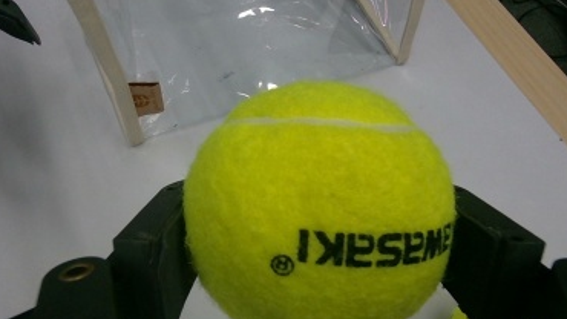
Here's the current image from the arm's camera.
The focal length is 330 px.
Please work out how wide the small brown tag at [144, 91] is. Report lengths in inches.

0.7 in

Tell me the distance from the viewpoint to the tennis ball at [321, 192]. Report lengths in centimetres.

6.0 cm

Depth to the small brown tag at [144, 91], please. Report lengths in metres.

0.201 m

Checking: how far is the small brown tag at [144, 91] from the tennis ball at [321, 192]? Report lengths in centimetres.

17.6 cm

